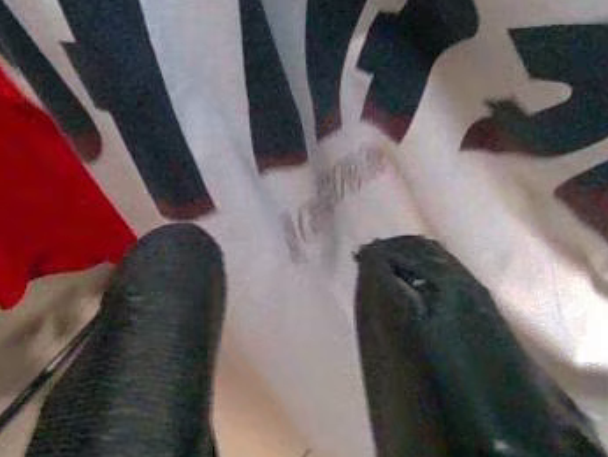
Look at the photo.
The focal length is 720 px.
1. What's the camera's distance to the spot at <162, 83>?
1. 22.3 cm
2. 10.1 cm
1
2. What's the range from the camera to the spot at <355, 69>?
1. 25.7 cm
2. 40.0 cm
1
3. Let me know the depth of the spot at <246, 18>.
1. 10.9 cm
2. 22.1 cm
2
